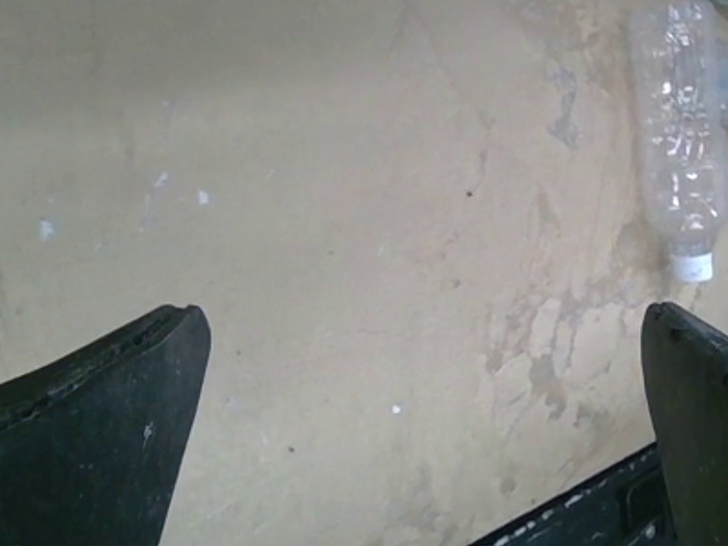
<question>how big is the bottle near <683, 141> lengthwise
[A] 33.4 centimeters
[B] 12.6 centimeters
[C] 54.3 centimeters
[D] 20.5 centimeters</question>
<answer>D</answer>
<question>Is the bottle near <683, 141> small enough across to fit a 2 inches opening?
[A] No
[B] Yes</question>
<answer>A</answer>
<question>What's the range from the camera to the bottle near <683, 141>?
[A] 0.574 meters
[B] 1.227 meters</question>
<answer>A</answer>
